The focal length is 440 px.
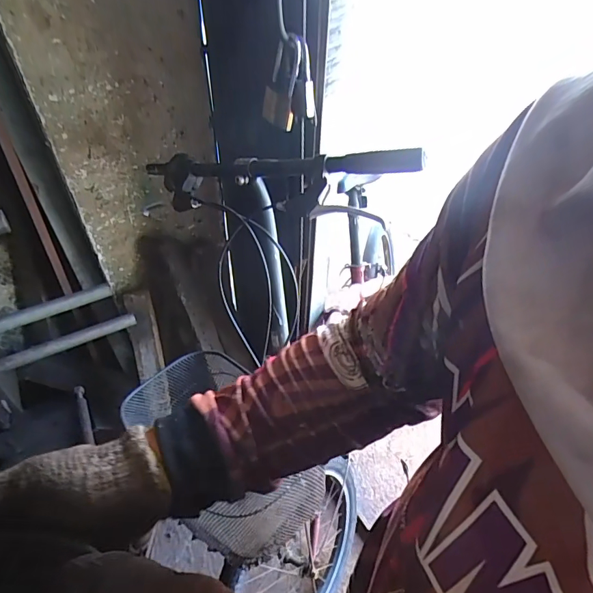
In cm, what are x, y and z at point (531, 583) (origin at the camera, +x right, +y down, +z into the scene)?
(10.2, 12.5, 19.0)

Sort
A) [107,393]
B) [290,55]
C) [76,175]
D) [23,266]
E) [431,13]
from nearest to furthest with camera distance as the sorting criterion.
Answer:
[290,55] < [431,13] < [76,175] < [23,266] < [107,393]

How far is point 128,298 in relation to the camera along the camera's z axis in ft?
3.413

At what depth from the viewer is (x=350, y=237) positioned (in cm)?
127.7

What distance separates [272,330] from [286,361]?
41.8cm

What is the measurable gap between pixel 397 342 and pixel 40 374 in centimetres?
111.9

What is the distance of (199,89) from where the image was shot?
0.881m

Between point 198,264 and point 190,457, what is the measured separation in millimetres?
751

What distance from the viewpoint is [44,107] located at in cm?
72.0

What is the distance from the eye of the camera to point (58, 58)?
0.696m

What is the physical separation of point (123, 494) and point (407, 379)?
0.220 meters

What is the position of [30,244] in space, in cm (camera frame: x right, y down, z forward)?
(-61.4, -11.9, 100.9)

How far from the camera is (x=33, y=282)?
107.8cm

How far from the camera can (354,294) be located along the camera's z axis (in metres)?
1.322

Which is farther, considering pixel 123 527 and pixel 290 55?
pixel 290 55

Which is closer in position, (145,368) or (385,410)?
(385,410)

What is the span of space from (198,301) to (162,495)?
2.546 ft

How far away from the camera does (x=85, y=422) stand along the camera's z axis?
1003mm

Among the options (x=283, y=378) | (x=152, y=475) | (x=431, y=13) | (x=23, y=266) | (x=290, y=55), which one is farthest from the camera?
(x=23, y=266)

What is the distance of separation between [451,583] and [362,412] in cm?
13.7

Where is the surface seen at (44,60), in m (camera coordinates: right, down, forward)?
(-0.395, -0.369, 0.684)

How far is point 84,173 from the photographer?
827 millimetres

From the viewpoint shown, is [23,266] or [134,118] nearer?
[134,118]
